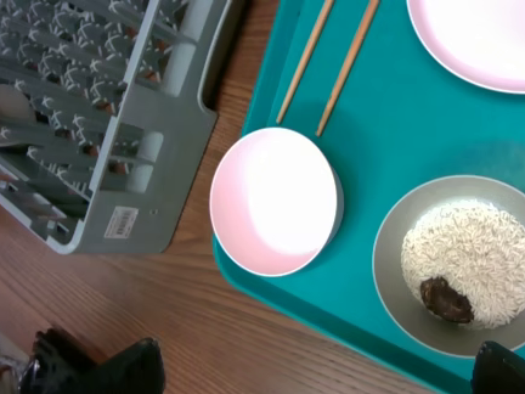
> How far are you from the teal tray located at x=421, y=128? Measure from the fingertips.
25.6 centimetres
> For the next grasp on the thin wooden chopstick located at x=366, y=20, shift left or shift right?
Right
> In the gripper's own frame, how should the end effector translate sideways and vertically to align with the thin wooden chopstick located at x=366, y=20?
4.0 centimetres right, 8.5 centimetres up
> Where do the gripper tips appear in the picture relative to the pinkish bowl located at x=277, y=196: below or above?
Below
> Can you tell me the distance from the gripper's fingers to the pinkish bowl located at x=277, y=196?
27.0 centimetres
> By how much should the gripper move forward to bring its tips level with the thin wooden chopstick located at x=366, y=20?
29.6 centimetres
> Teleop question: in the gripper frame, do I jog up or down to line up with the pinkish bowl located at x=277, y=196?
Down
